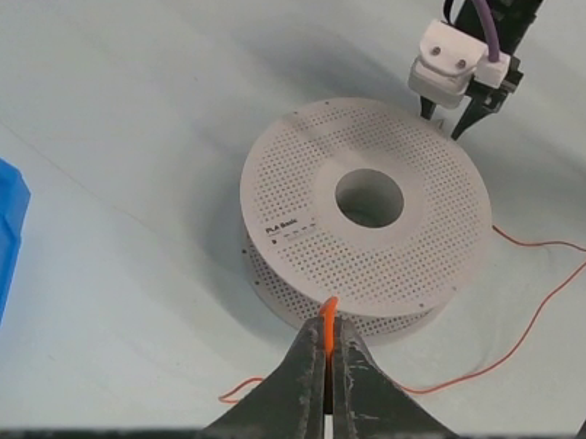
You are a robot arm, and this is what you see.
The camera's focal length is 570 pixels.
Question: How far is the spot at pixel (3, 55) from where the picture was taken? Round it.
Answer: About 56 centimeters.

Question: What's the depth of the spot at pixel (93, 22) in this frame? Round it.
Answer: About 60 centimeters.

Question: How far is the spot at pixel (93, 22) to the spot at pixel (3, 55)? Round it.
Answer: About 9 centimeters.

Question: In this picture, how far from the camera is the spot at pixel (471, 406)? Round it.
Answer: About 43 centimeters.

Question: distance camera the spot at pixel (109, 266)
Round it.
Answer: About 46 centimeters.

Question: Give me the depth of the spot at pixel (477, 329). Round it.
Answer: About 47 centimeters.

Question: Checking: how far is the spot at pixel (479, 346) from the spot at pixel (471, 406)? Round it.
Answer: About 5 centimeters.

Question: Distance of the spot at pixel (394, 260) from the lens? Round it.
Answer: About 42 centimeters.

